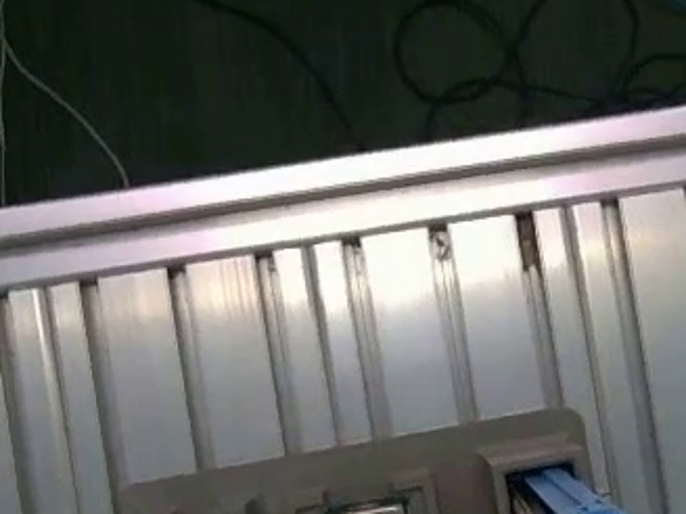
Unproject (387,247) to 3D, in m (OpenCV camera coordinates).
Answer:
(0.021, -0.004, 0.383)

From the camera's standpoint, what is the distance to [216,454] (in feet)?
1.236

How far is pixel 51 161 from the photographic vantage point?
1.286 metres

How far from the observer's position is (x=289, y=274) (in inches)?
15.14

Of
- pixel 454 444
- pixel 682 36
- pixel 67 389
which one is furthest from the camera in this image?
pixel 682 36

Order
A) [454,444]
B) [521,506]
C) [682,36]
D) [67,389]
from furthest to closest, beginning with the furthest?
[682,36] > [67,389] > [454,444] > [521,506]

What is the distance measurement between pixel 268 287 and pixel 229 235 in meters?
0.030

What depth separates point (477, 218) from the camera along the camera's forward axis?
384 millimetres

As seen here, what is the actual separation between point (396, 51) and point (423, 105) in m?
0.091

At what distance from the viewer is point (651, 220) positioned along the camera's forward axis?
374 millimetres

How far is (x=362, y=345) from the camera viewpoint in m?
0.382

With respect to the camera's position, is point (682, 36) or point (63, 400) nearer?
point (63, 400)

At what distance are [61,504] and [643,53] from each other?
110.8 centimetres

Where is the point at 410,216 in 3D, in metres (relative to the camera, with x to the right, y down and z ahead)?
(0.032, -0.018, 0.384)

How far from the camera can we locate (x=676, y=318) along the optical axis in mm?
367

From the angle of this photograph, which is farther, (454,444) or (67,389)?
(67,389)

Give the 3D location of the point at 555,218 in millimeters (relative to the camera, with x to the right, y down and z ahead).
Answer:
(98, -18, 377)

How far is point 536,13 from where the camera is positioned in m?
1.251

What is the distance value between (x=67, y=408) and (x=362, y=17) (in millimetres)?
993

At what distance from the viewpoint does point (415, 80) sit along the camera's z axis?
125.2 cm

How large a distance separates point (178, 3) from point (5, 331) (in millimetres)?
993

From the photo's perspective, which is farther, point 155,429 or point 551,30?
point 551,30

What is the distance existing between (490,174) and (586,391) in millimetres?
110
